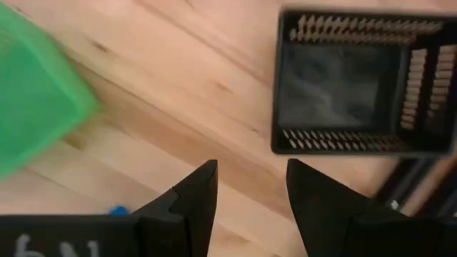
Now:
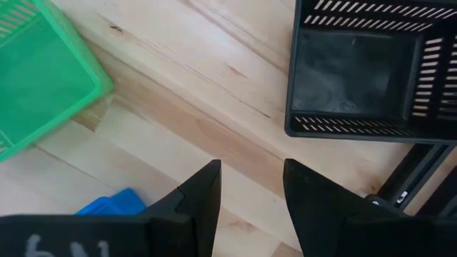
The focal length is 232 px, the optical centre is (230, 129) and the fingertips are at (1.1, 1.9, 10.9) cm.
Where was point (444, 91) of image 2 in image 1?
[430, 105]
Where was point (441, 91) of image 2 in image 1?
[427, 104]
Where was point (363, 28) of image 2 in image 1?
[347, 41]
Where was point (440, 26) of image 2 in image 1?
[424, 38]
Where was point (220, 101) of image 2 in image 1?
[208, 118]
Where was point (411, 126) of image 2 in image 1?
[399, 139]
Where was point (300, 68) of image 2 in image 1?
[285, 83]
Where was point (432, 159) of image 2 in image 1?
[417, 174]
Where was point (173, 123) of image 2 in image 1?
[162, 141]
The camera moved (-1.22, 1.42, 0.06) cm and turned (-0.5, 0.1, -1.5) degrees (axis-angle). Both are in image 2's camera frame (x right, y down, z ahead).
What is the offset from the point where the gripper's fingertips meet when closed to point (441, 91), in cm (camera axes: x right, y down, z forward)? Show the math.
Same point in image 1: (427, 104)
Lens distortion: small
Corrected for the turn = (427, 104) rotated by (0.5, -0.1, 1.5) degrees = (427, 107)
Parallax in y = 107 - 91 = 16 px
Pixels from centre = 107 - 129 = -22 px
Depth = (focal length * move down - pixels from centre * move ahead) / parallax = (232 * 1.42 - (-22) * 0.06) / 16 = (329.44 - (-1.32)) / 16 = 330.76 / 16 = 20.7 cm
Right of the camera ~ 19.1 cm
Down from the camera ~ -3.4 cm
Offset = (right, down, depth) - fingertips = (19.1, -3.4, 20.7) - (1.1, 1.9, 10.9) = (18.0, -5.3, 9.8) cm
If I closed now, would that point be between the fingertips? no
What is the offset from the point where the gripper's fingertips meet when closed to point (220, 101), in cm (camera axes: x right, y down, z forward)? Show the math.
Same point in image 1: (208, 118)
Lens distortion: small
Corrected for the turn = (208, 118) rotated by (0.5, -0.1, 1.5) degrees = (208, 115)
Parallax in y = 115 - 101 = 14 px
Pixels from centre = 115 - 129 = -14 px
Depth = (focal length * move down - pixels from centre * move ahead) / parallax = (232 * 1.42 - (-14) * 0.06) / 14 = (329.44 - (-0.84)) / 14 = 330.28 / 14 = 23.6 cm
Right of the camera = (x - centre x) * depth / focal length = (220 - 230) * 23.6 / 232 = -1.0 cm
Down from the camera = (y - centre y) * depth / focal length = (101 - 129) * 23.6 / 232 = -2.8 cm
Offset = (right, down, depth) - fingertips = (-1.0, -2.8, 23.6) - (1.1, 1.9, 10.9) = (-2.1, -4.7, 12.7) cm
If I closed now, would that point be between the fingertips? no
